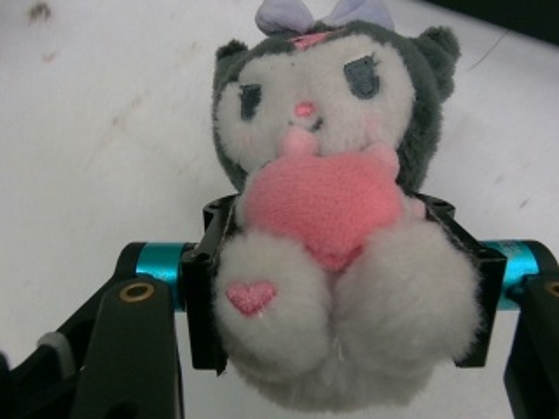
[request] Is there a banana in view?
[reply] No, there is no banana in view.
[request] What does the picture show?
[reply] A robot gripper holds a fluffy gray and white plush character with a pink heart above a whitish surface.
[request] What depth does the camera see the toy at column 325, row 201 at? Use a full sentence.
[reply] The toy at column 325, row 201 appears at a camera distance of 6.8 cm.
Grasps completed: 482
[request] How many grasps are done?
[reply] 482 grasps
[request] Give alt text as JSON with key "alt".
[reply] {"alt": "A gray and white plush toy holding a pink heart, held between two black gripper jaws over a white surface"}
